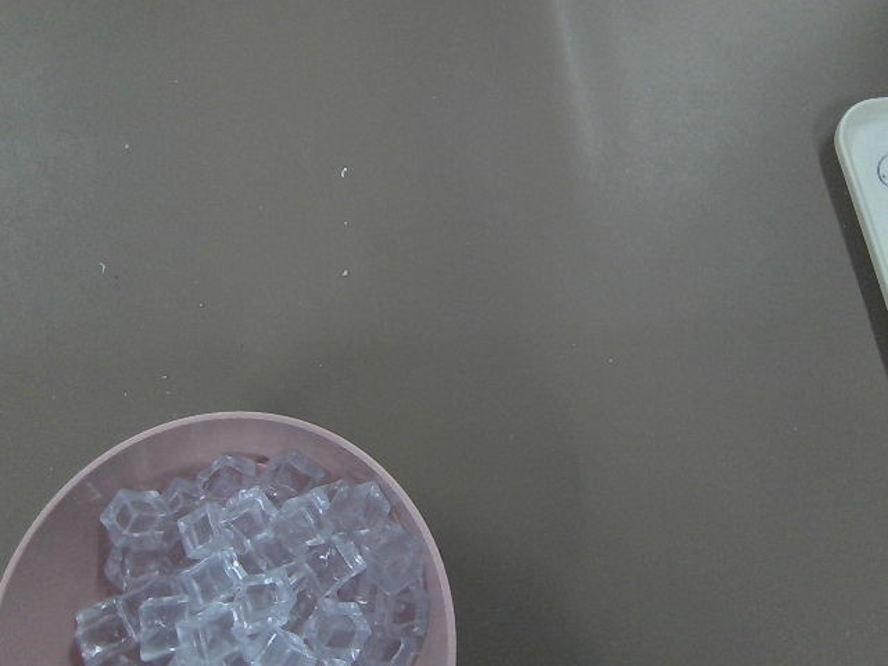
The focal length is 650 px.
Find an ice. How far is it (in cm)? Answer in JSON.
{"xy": [106, 634], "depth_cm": 31.3}
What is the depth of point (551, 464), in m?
0.387
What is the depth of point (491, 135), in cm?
44.0
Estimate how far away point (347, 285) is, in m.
0.412
